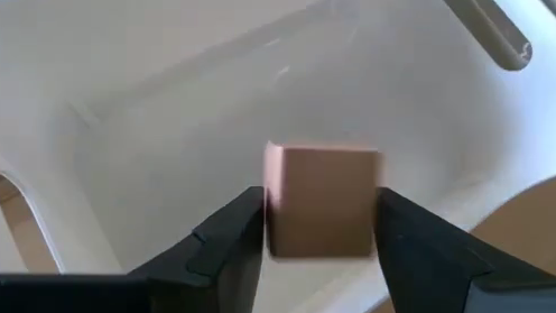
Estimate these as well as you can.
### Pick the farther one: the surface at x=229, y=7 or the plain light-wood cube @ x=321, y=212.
The surface at x=229, y=7.

